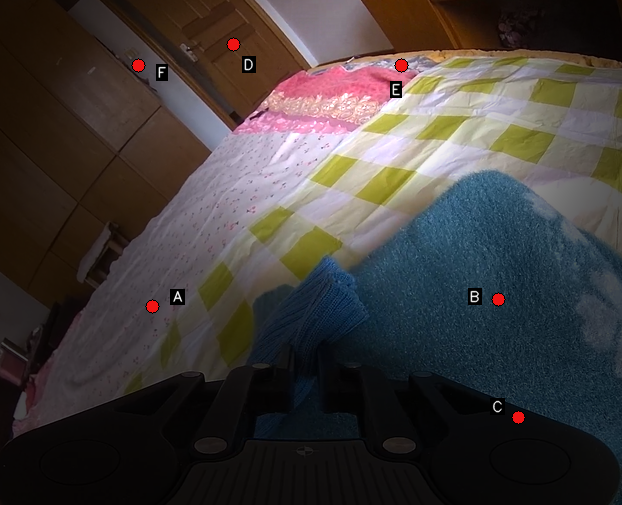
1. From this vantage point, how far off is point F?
1920 mm
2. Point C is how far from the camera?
56 mm
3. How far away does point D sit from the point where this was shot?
2134 mm
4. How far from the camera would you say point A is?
540 mm
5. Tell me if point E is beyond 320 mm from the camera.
Yes
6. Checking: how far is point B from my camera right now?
127 mm
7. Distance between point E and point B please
625 mm
